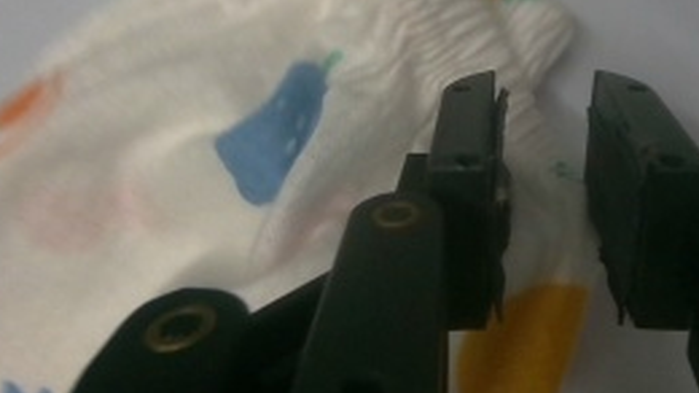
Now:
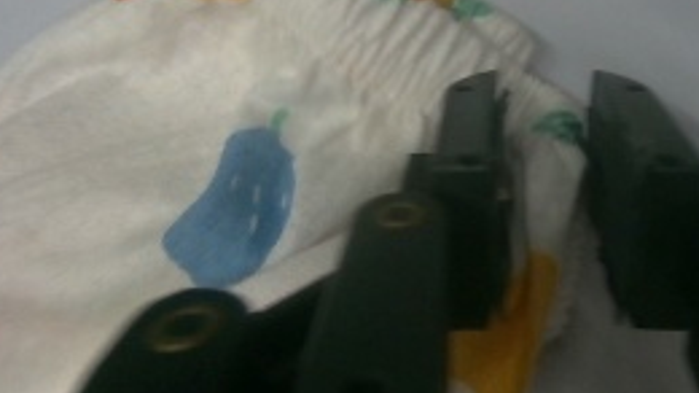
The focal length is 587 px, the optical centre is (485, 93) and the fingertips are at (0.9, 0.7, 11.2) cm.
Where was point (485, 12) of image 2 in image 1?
out of view
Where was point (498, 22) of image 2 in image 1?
[545, 7]
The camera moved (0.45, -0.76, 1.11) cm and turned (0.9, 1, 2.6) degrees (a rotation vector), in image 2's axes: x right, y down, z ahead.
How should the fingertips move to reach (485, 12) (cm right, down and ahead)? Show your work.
Match in image 1: out of view, so can't triangulate
Depth ≈ 10.0 cm
Right of the camera = (x - centre x) * depth / focal length = (485 - 485) * 10.0 / 587 = 0.0 cm
Down from the camera = (y - centre y) * depth / focal length = (12 - 93) * 10.0 / 587 = -1.4 cm
From the fingertips = (right, down, depth) - fingertips = (0.0, -1.4, 10.0) - (0.9, 0.7, 11.2) = (-0.9, -2.1, -1.2) cm
Between the fingers? no
